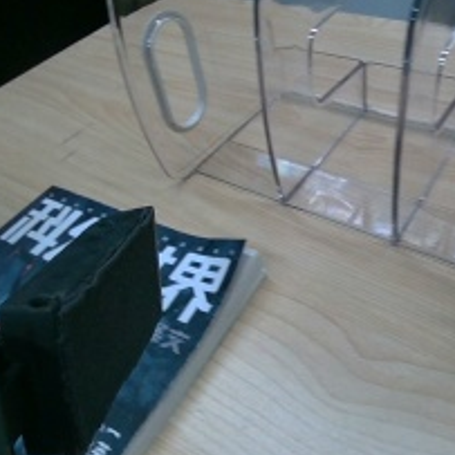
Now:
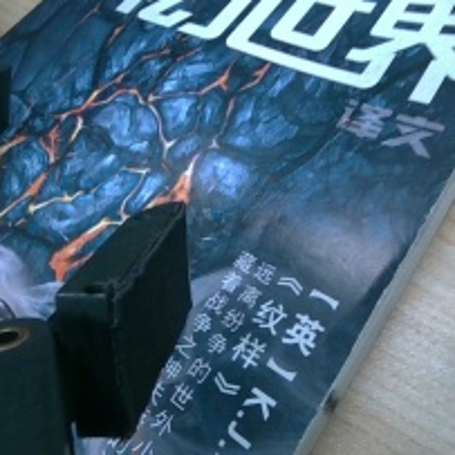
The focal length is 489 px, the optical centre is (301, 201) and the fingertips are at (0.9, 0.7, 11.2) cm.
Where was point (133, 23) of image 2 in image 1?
[39, 262]
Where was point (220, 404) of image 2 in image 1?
out of view
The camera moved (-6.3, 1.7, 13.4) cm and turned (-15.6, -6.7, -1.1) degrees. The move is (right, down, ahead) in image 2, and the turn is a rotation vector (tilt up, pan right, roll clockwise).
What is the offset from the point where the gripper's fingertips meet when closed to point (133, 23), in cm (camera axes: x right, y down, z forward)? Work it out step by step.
Match in image 1: (39, 262)
Lens distortion: small
Corrected for the turn = (39, 262) rotated by (15.6, 6.7, 1.1) degrees = (108, 124)
Parallax in y = 124 - 23 = 101 px
Pixels from centre = 124 - 201 = -77 px
Depth = (focal length * move down - pixels from centre * move ahead) / parallax = (489 * 1.7 - (-77) * 13.4) / 101 = (831.3 - (-1031.8)) / 101 = 1863.1 / 101 = 18.4 cm
Right of the camera = (x - centre x) * depth / focal length = (133 - 301) * 18.4 / 489 = -6.3 cm
Down from the camera = (y - centre y) * depth / focal length = (23 - 201) * 18.4 / 489 = -6.7 cm
From the fingertips = (right, down, depth) - fingertips = (-6.3, -6.7, 18.4) - (0.9, 0.7, 11.2) = (-7.2, -7.4, 7.2) cm
Would the fingertips close on that exact spot? no
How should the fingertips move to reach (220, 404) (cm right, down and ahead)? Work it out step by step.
Match in image 1: out of view, so can't triangulate
Depth ≈ 10.4 cm
Right of the camera = (x - centre x) * depth / focal length = (220 - 301) * 10.4 / 489 = -1.7 cm
Down from the camera = (y - centre y) * depth / focal length = (404 - 201) * 10.4 / 489 = 4.3 cm
From the fingertips = (right, down, depth) - fingertips = (-1.7, 4.3, 10.4) - (0.9, 0.7, 11.2) = (-2.6, 3.6, -0.8) cm
Would the fingertips close on that exact spot? no
